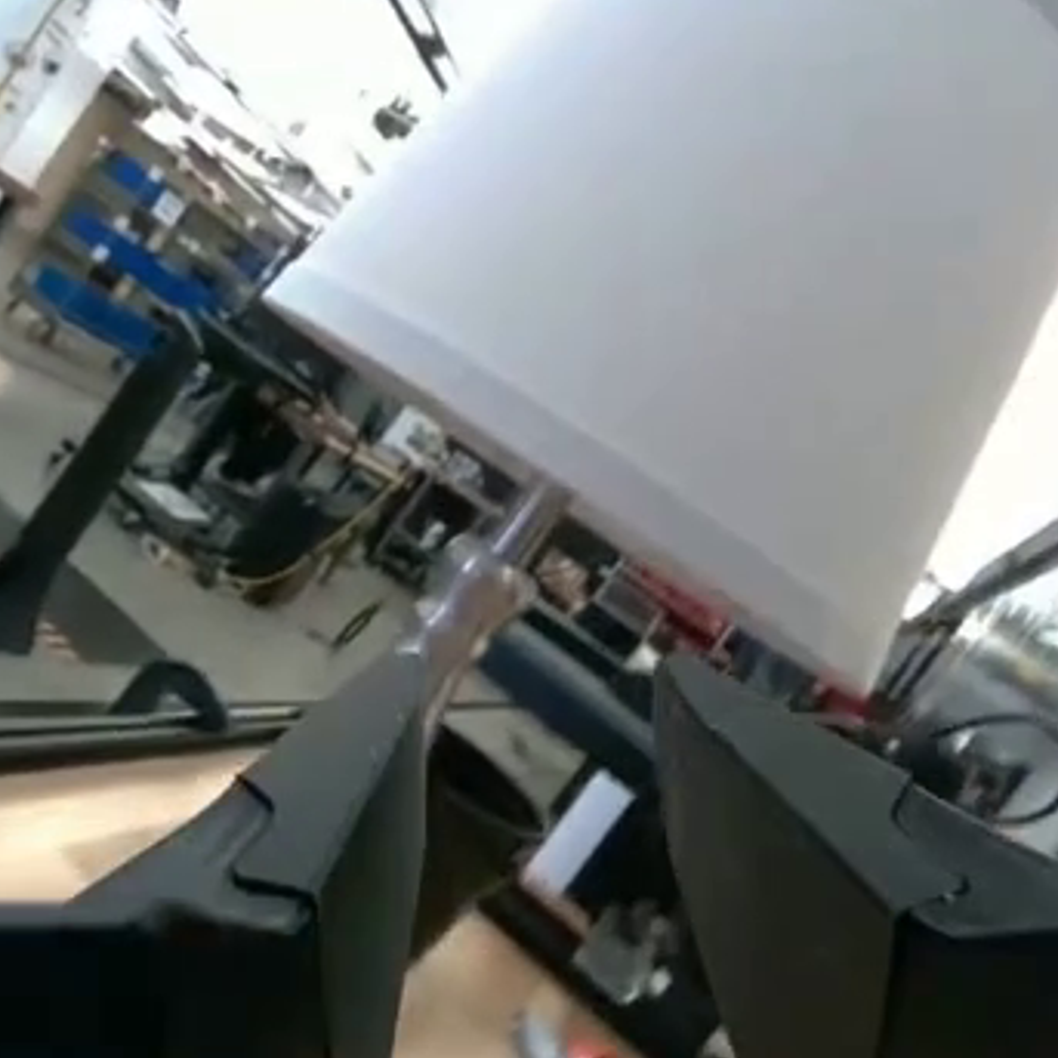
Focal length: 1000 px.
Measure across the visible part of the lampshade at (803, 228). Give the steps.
Real size: about 18.2 cm
Edges: (515, 40), (1016, 368)
Size in the image = sqrt((1016 - 515)^2 + (368 - 40)^2) = 599 px
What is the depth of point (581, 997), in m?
0.733
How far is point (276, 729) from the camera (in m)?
0.789
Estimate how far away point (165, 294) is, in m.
5.350
